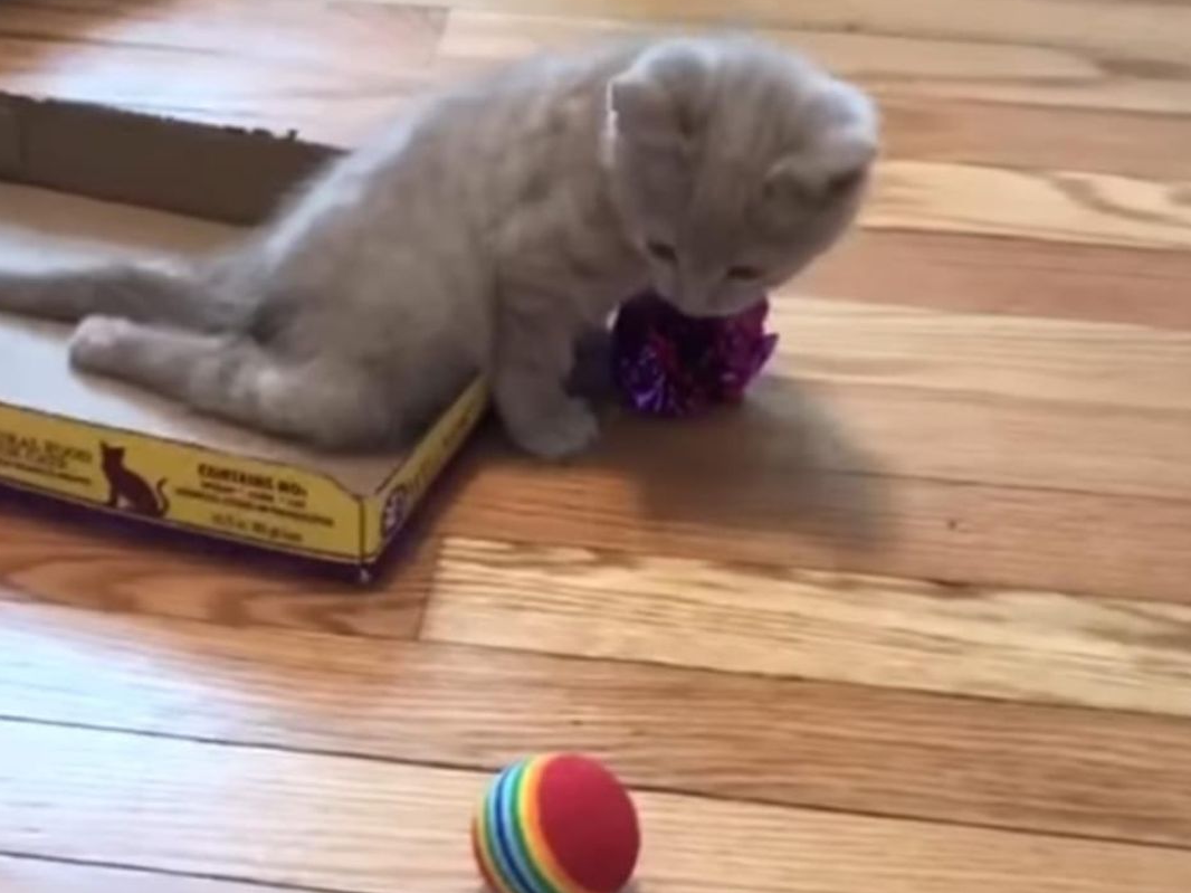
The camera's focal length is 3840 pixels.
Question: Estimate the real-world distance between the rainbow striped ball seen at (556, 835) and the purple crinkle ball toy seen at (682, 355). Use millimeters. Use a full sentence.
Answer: From the rainbow striped ball seen at (556, 835) to the purple crinkle ball toy seen at (682, 355) it is 227 millimetres.

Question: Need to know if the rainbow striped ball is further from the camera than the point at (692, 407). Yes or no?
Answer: no

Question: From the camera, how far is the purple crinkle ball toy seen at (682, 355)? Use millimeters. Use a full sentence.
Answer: The z-distance from the camera to the purple crinkle ball toy seen at (682, 355) is 1129 millimetres.

